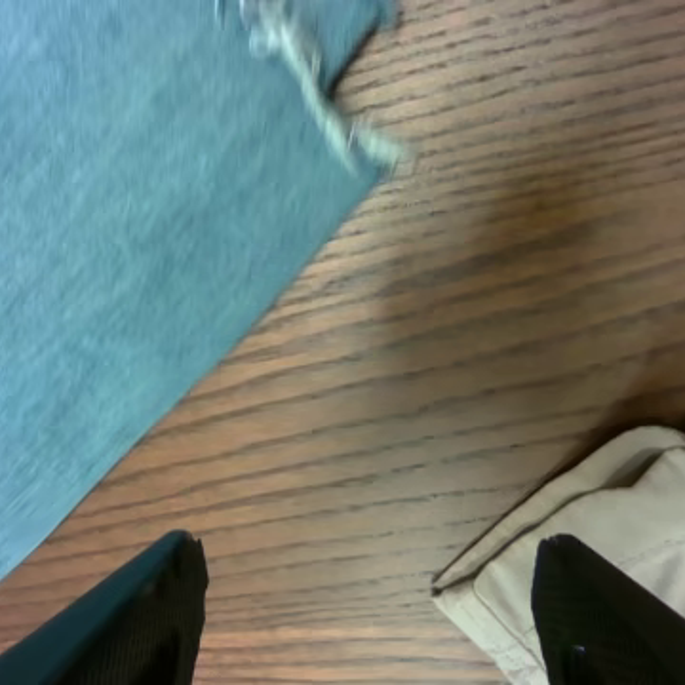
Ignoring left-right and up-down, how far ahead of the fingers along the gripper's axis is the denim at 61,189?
The denim at 61,189 is 11.3 cm ahead.
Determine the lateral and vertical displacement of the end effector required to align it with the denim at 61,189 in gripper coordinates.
Shift 9.2 cm to the left and 3.6 cm up.
